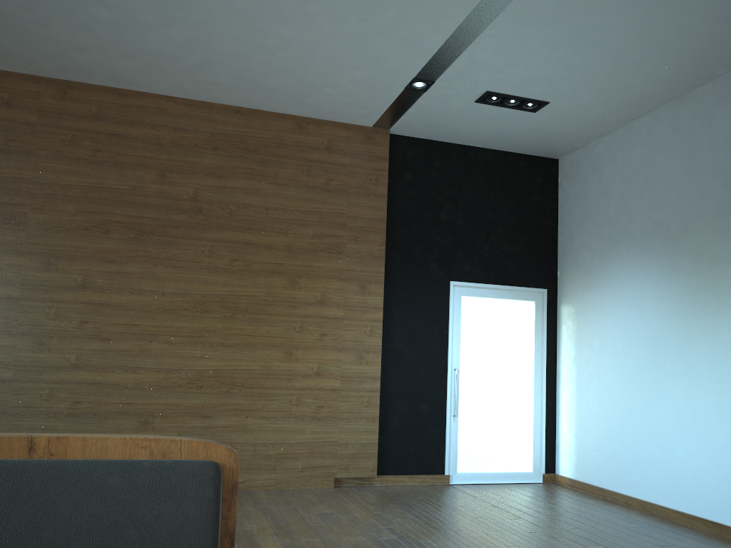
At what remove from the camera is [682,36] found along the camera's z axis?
465 cm

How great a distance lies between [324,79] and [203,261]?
2.02m

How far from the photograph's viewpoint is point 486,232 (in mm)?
7058

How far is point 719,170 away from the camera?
17.0ft

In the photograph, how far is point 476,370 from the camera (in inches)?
272

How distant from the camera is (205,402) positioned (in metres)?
5.93

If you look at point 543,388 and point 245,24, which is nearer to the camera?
point 245,24

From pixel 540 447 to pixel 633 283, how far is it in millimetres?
2128

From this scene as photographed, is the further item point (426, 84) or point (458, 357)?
point (458, 357)

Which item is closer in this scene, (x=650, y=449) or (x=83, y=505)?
(x=83, y=505)

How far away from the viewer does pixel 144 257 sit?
5883mm

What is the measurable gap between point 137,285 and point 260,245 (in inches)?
47.4

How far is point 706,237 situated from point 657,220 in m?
0.62

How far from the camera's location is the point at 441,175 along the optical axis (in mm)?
6958

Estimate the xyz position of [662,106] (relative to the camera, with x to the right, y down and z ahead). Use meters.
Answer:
(2.75, -1.82, 5.85)

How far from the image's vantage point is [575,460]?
6.73 m

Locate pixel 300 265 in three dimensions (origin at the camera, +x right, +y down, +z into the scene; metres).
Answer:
(-0.65, -0.38, 6.31)

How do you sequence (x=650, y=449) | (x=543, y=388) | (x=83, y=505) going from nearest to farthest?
1. (x=83, y=505)
2. (x=650, y=449)
3. (x=543, y=388)

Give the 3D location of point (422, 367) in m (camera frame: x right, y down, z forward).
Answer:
(0.61, 0.69, 6.70)

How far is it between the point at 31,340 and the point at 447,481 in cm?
425

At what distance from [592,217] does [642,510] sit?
9.77 feet

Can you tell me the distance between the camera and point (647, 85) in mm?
5465

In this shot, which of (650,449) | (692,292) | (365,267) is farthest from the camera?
(365,267)
